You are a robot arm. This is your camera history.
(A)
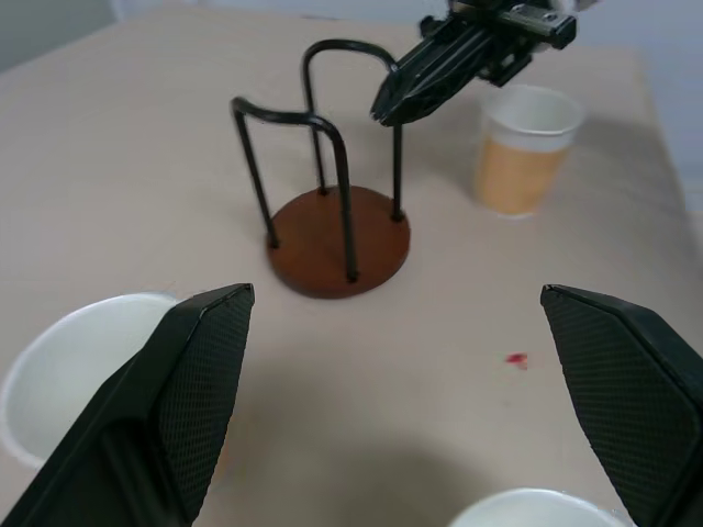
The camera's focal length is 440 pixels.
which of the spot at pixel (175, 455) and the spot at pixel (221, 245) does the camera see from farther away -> The spot at pixel (221, 245)
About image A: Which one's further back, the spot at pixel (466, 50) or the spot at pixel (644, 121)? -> The spot at pixel (644, 121)
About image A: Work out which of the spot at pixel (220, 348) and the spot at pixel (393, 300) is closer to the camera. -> The spot at pixel (220, 348)
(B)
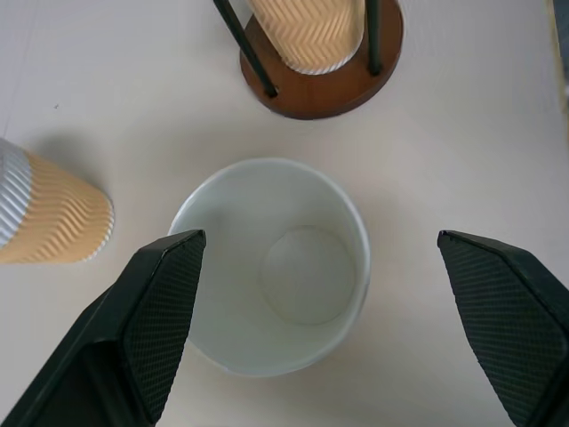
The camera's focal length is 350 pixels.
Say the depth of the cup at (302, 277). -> 20.3 centimetres
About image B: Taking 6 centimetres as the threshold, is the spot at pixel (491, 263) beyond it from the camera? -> Yes
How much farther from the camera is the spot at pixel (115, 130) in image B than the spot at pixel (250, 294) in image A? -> 15.9 centimetres
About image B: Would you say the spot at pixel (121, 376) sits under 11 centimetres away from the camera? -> Yes
